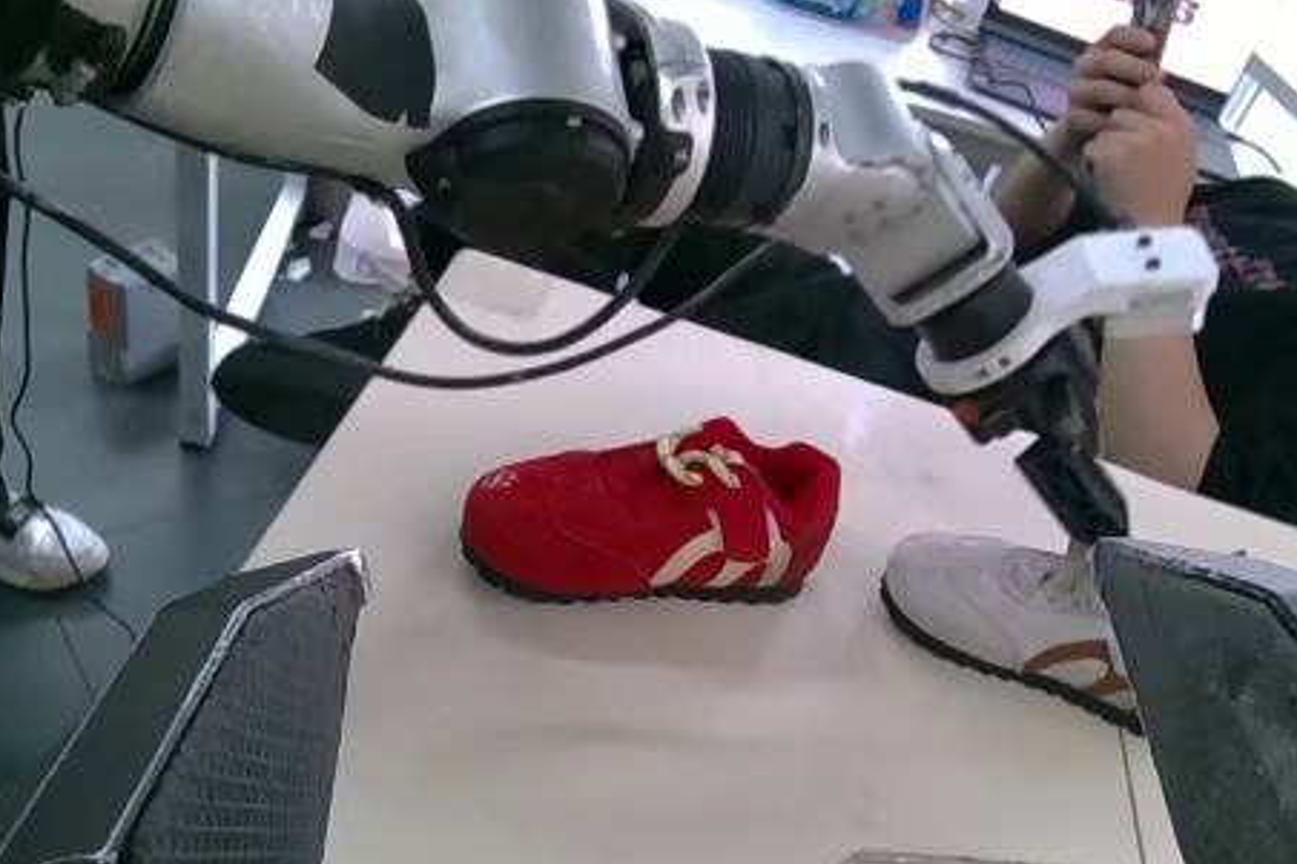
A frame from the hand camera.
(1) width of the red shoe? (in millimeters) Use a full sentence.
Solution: The real-world width of the red shoe is close to 67 mm.
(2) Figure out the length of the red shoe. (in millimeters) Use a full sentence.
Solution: The estimated length of the red shoe is 162 mm.
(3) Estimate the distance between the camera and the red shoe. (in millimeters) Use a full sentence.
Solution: The distance from the camera to the red shoe is 475 mm.
